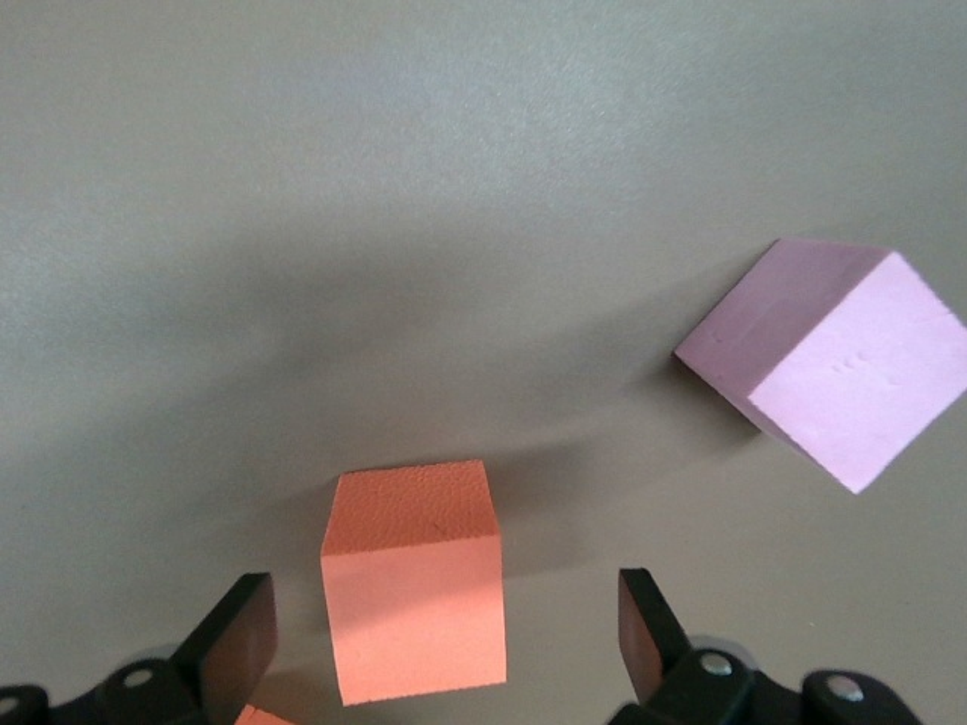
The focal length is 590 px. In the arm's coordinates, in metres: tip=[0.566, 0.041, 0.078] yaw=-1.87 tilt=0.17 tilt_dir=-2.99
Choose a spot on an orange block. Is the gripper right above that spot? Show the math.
Orange block: at (414, 582)
Going straight down, the gripper lands at: (443, 454)
Gap right in the picture ~ -0.012 m
Gap up in the picture ~ -0.023 m
Picture right, in the arm's axes = (cos(yaw), sin(yaw)) = (cos(-1.87), sin(-1.87)) = (-0.295, -0.956)
Picture up, in the arm's axes = (-sin(yaw), cos(yaw)) = (0.956, -0.295)
Move = gap right * picture right + gap up * picture up = -0.012 * (-0.295, -0.956) + (-0.023) * (0.956, -0.295) = (-0.018, 0.018) m
Goal = tip + move = (0.566, 0.041) + (-0.018, 0.018) = (0.548, 0.059) m
Length of the move = sqrt((-0.018)**2 + 0.018**2) = 0.025 m
Lined up (within 0.02 m)? 0.025 >= 0.02, so no
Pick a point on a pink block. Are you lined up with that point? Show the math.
Pink block: at (830, 358)
Going straight down, the gripper lands at: (443, 454)
Gap right in the picture ~ 0.123 m
Gap up in the picture ~ 0.054 m
Picture right, in the arm's axes = (cos(yaw), sin(yaw)) = (cos(-1.87), sin(-1.87)) = (-0.295, -0.956)
Picture up, in the arm's axes = (-sin(yaw), cos(yaw)) = (0.956, -0.295)
Move = gap right * picture right + gap up * picture up = 0.123 * (-0.295, -0.956) + 0.054 * (0.956, -0.295) = (0.015, -0.134) m
Goal = tip + move = (0.566, 0.041) + (0.015, -0.134) = (0.581, -0.093) m
Length of the move = sqrt(0.015**2 + (-0.134)**2) = 0.135 m
Lined up (within 0.02 m)? 0.135 >= 0.02, so no
